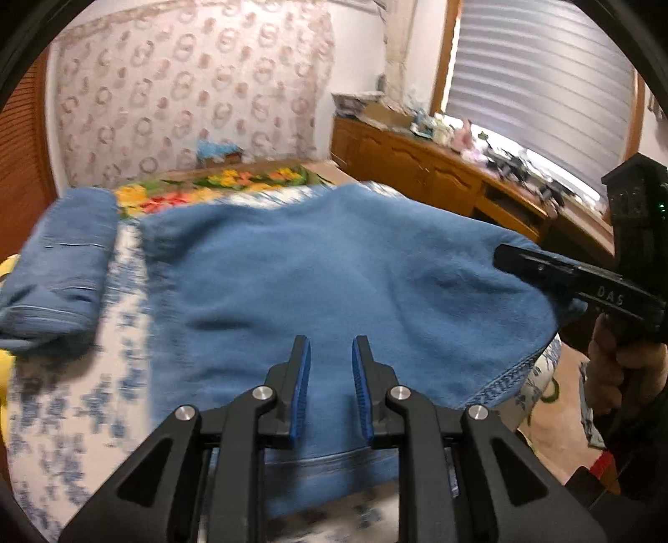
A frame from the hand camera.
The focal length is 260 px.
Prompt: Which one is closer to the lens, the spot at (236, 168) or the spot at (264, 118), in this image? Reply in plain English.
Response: It looks like the spot at (236, 168) is nearer.

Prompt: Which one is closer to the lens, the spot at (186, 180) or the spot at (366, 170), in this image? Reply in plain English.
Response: It looks like the spot at (186, 180) is nearer.

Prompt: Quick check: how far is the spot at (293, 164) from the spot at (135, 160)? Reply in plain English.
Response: 1.28 m

